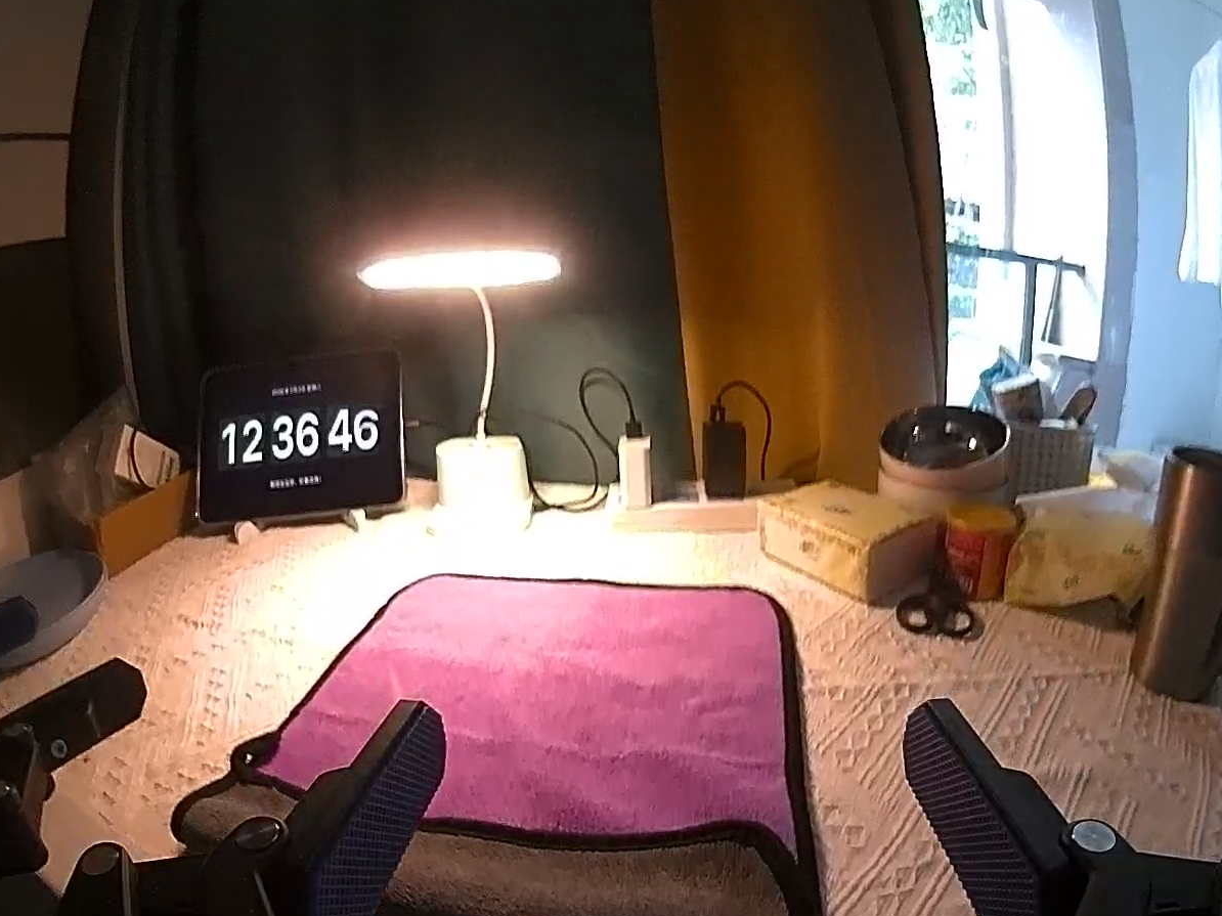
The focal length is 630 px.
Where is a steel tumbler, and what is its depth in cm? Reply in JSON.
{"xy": [1202, 488], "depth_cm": 27.1}
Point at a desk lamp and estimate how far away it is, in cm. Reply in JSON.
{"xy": [485, 492], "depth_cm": 61.0}
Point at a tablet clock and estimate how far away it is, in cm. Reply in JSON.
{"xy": [303, 437], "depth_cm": 59.6}
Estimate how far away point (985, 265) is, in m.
2.038
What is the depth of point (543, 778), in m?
0.290
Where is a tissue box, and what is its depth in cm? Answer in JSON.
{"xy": [861, 543], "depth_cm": 44.3}
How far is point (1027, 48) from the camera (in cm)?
162.5
